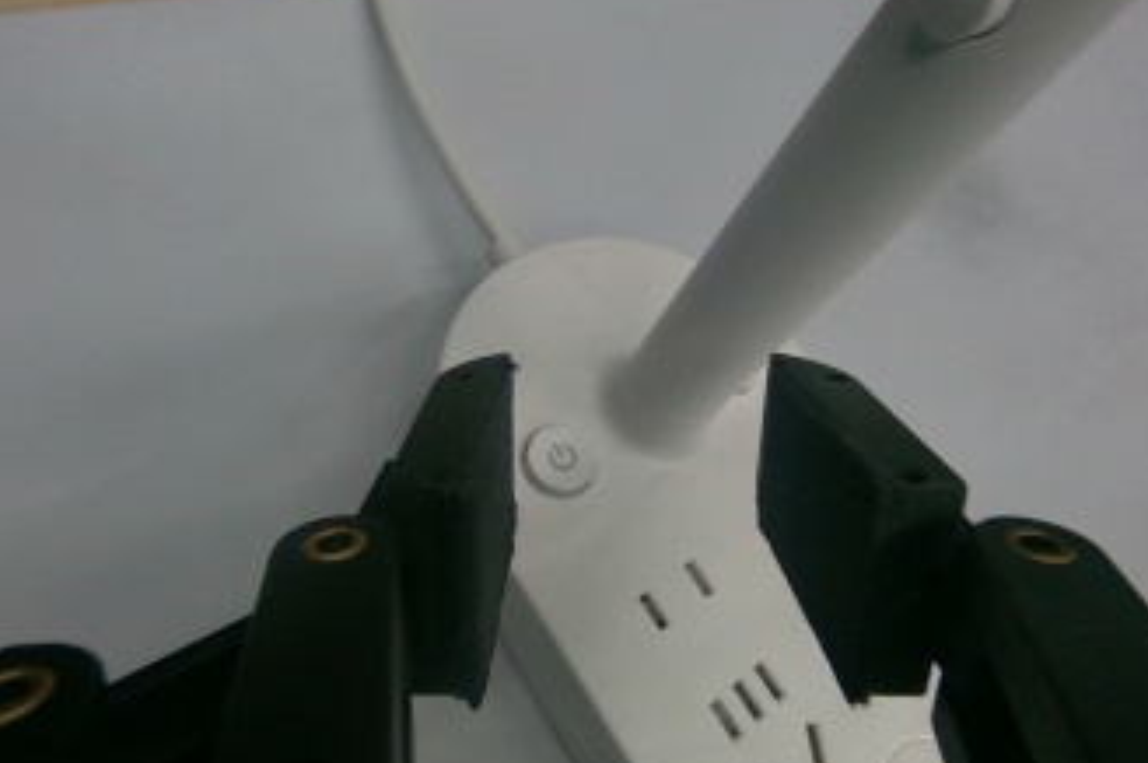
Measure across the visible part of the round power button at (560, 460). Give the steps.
Real size ≈ 1.4 cm
Edges: (560, 428), (560, 495)
Apparent size = 495 - 428 = 67 px
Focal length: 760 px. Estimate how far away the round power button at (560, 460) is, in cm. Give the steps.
Depth = focal length × real size / apparent size = 760 × 1.4 / 67 = 15.9 cm
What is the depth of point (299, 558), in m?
0.067
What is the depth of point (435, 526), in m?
0.074
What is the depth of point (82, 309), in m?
0.180
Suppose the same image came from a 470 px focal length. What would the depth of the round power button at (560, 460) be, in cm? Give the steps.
Depth = focal length × real size / apparent size = 470 × 1.4 / 67 = 9.8 cm
